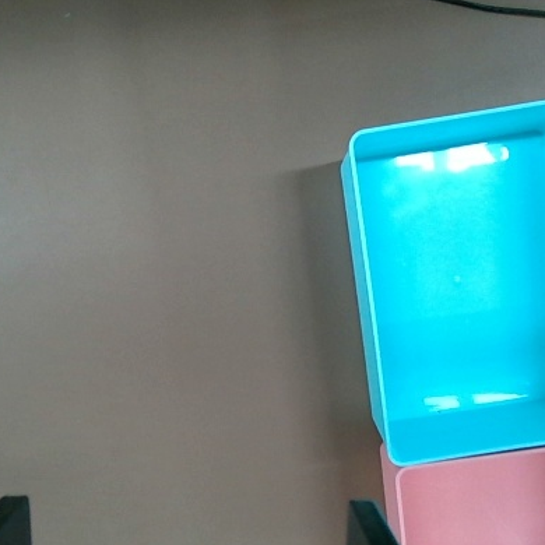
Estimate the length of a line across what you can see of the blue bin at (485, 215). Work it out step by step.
Actual size ≈ 33.0 cm
Edge pixels: (475, 112), (518, 448)
Size in the image = √((518 - 475)² + (448 - 112)²) = 339 px
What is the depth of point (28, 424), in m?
0.64
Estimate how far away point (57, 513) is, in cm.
65.0
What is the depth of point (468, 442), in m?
0.55
